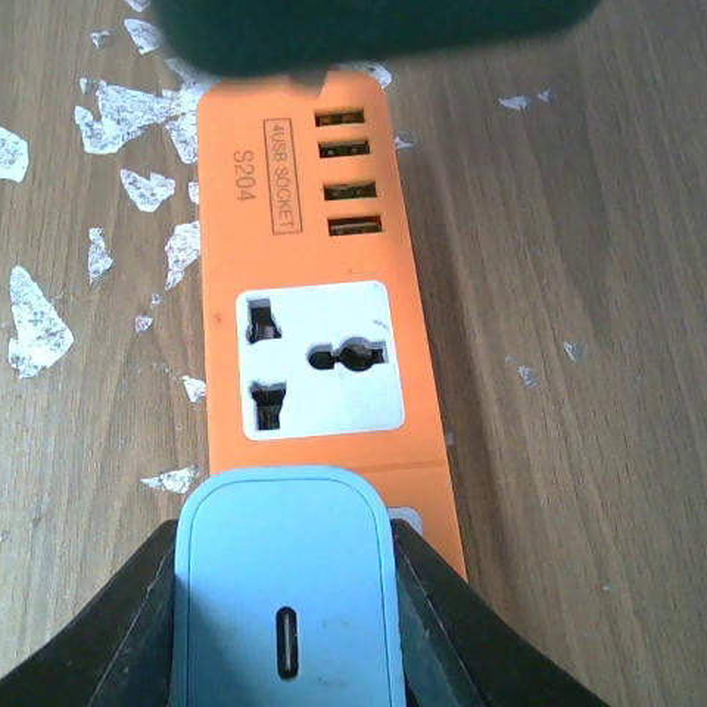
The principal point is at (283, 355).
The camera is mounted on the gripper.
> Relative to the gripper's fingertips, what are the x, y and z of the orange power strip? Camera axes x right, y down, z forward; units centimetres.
(-0.8, -6.4, 4.0)
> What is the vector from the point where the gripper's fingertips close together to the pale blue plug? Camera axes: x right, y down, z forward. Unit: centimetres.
(0.0, -0.4, -2.5)
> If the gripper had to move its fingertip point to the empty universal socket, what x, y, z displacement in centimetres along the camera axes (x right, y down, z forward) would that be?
(0.7, -3.2, 3.2)
